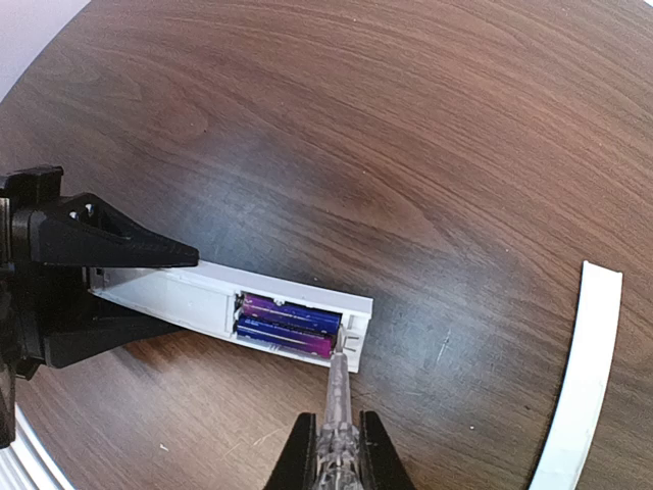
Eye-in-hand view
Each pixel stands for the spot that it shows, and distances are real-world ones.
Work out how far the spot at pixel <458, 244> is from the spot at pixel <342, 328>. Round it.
8 cm
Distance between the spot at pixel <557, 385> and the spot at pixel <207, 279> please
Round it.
18 cm
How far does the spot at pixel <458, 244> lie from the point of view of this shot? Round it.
18 cm
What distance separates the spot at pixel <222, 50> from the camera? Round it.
25 cm
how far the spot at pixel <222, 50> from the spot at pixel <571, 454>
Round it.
37 cm
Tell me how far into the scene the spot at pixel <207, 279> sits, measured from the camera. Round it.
15 cm
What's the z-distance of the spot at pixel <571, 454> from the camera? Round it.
13 cm
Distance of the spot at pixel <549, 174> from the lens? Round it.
18 cm
